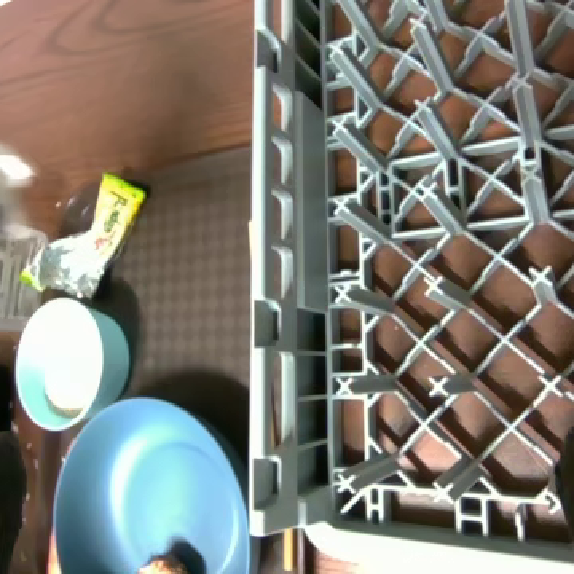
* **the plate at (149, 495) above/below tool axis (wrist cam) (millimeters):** down 288
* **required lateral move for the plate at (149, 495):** left
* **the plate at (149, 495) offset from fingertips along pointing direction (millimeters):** 265
